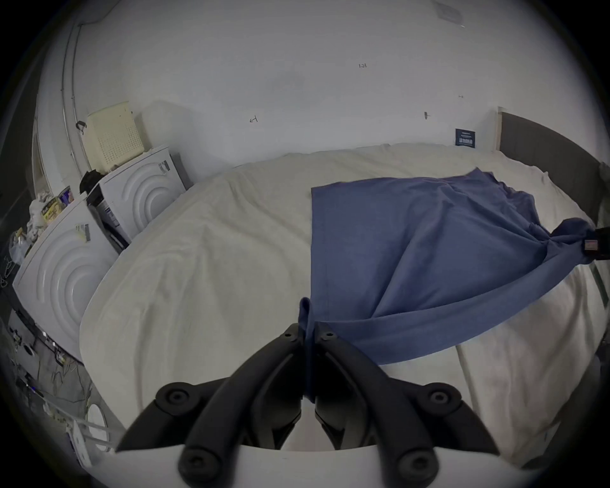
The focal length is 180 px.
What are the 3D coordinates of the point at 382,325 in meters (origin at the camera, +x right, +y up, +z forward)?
(0.067, -0.071, 0.139)

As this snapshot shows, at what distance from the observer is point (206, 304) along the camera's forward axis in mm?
246

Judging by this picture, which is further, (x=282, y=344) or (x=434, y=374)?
(x=434, y=374)

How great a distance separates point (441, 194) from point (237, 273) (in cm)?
39.2

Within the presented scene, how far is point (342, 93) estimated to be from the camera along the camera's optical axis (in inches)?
28.06

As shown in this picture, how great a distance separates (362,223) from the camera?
10.76 inches

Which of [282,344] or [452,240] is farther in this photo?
[452,240]

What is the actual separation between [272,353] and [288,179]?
561 mm

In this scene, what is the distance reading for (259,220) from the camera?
391 mm

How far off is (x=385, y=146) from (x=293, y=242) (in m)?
0.773

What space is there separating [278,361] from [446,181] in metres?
0.459

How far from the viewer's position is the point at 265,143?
93.8cm

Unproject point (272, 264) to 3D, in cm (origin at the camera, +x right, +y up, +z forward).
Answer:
(-5.2, -3.2, 28.3)

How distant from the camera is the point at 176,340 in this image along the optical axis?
7.90 inches

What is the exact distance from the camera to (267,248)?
313 mm

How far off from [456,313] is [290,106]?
42.00 inches

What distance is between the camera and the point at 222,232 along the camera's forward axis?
0.386 m

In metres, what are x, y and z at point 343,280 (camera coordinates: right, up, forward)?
(0.046, -0.043, 0.210)

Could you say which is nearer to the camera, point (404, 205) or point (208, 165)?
point (404, 205)

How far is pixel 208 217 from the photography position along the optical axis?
0.469m

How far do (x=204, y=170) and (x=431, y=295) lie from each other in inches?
53.91

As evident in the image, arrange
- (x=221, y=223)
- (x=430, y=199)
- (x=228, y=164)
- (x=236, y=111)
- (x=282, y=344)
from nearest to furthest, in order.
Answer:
(x=282, y=344) → (x=430, y=199) → (x=221, y=223) → (x=236, y=111) → (x=228, y=164)

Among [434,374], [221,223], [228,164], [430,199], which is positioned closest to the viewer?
[434,374]
